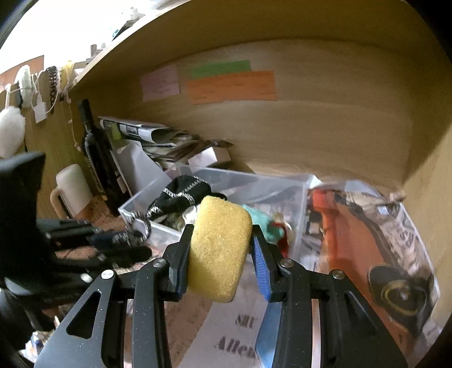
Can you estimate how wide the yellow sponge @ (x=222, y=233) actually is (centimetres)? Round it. 3 centimetres
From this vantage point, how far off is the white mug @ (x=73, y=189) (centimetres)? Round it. It's about 30 centimetres away.
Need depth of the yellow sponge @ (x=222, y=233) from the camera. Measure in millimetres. About 94 millimetres.
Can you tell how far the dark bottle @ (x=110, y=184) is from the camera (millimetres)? 333 millimetres.
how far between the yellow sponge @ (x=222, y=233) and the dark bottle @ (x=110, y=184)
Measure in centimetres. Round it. Roughly 35 centimetres.
